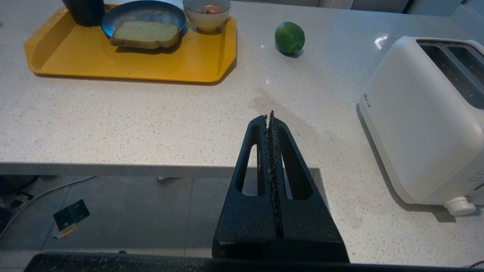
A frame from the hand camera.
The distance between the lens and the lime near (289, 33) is 55.3 cm.
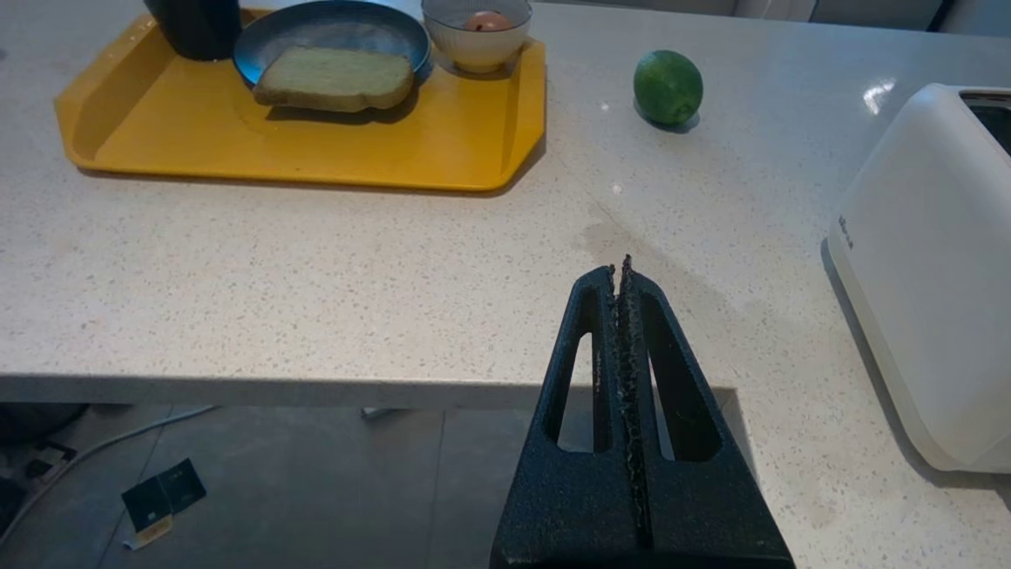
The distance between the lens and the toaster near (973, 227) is 31.4 cm.
